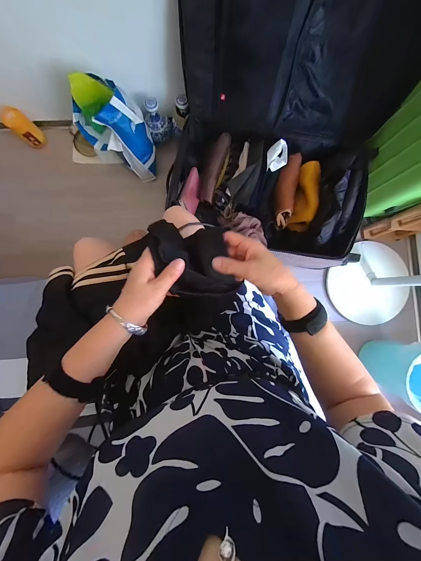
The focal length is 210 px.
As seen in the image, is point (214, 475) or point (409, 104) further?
point (409, 104)

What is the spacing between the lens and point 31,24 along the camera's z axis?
3.947 feet

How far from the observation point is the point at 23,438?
242 mm

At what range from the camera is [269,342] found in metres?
0.404

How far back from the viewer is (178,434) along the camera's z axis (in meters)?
0.204

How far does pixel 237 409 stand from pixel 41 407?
0.780 ft

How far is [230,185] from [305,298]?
66.3 centimetres

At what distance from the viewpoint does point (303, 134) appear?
803 mm

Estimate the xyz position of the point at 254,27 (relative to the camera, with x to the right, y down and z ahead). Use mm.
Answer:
(127, -725, 613)

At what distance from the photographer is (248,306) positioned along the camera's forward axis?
421 millimetres

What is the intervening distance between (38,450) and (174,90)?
1.098 meters

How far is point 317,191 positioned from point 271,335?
668 mm

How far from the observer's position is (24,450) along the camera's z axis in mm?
240

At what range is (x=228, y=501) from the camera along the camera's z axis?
15.7cm

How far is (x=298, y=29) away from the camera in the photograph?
0.606 metres

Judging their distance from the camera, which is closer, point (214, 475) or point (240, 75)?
point (214, 475)

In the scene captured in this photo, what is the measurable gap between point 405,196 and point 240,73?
0.695m

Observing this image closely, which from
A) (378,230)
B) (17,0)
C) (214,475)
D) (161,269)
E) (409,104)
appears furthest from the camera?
(17,0)

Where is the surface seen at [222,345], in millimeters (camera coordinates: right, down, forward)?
(22, 117, 384)

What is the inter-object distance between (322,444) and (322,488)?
0.027 m

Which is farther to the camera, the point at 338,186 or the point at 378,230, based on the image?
the point at 378,230

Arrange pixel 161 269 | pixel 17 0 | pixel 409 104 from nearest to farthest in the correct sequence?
pixel 161 269 → pixel 409 104 → pixel 17 0

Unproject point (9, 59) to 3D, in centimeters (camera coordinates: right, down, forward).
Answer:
(-115.8, -127.7, 123.6)
